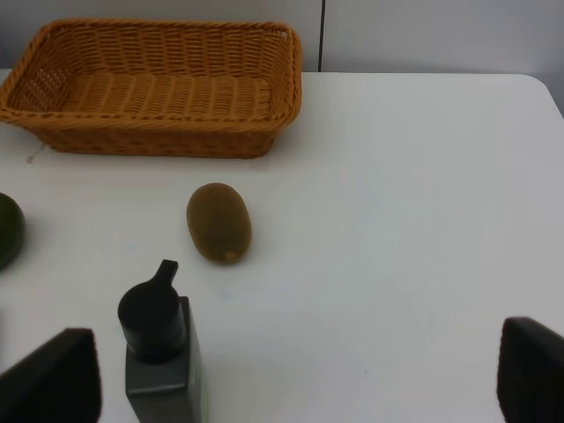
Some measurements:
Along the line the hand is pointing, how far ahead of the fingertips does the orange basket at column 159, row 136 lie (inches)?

Estimated 16 in.

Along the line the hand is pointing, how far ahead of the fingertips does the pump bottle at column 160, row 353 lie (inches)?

Estimated 5 in.

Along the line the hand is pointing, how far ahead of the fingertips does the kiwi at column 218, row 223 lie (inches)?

Estimated 12 in.

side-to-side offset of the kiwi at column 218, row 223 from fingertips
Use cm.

That's 5 cm left.

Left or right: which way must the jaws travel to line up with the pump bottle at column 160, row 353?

Confirmed: left.

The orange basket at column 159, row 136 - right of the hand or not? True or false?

false

